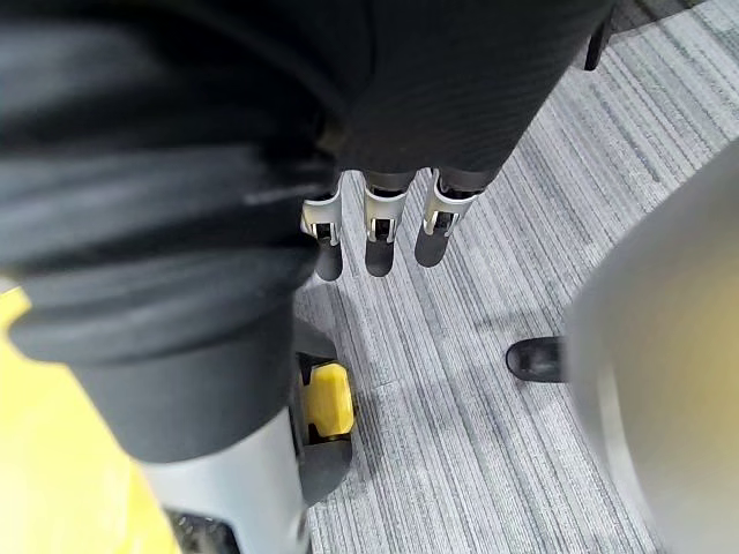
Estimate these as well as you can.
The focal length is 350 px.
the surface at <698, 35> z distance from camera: 0.542 m
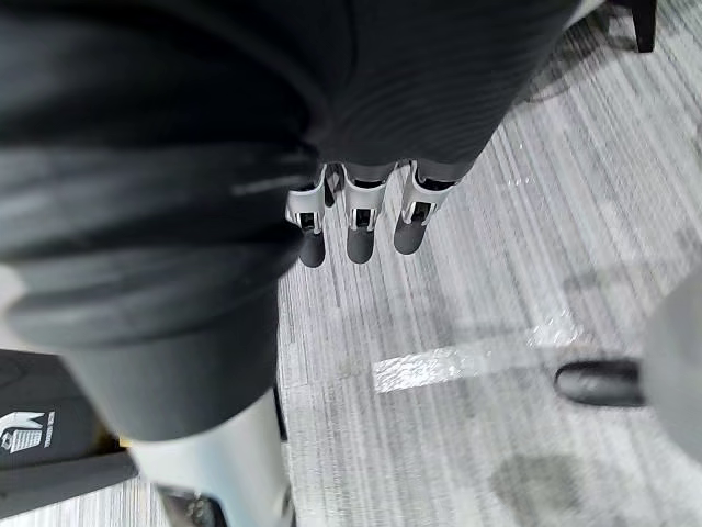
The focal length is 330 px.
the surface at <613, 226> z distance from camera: 0.515 m
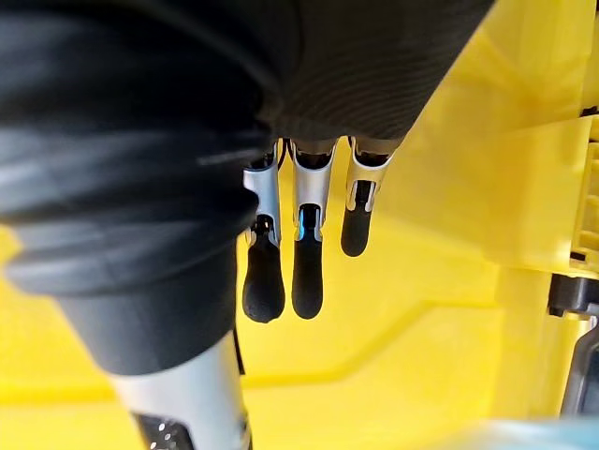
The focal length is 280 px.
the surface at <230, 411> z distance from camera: 0.074 m
